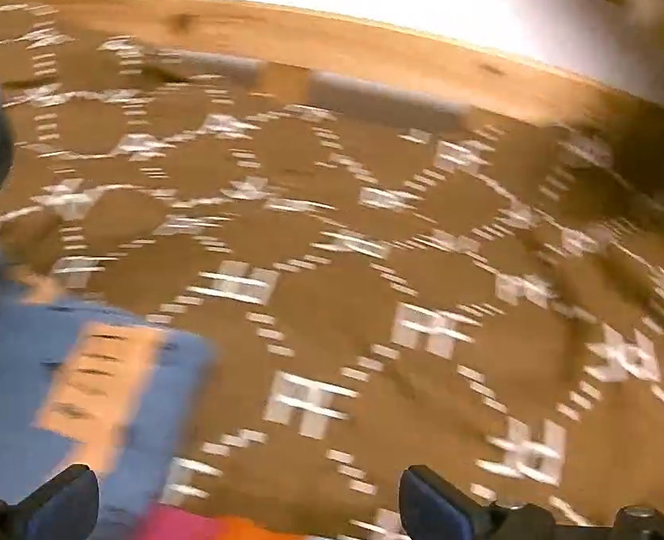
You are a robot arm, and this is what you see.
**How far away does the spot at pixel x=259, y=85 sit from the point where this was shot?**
52.6 cm

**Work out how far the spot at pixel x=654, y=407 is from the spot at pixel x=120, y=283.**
27.4 cm

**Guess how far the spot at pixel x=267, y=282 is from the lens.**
29.8 cm

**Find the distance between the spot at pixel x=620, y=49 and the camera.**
50.0 cm

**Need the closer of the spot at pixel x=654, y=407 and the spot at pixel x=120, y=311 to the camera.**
the spot at pixel x=654, y=407

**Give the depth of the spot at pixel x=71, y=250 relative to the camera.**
33.8 cm

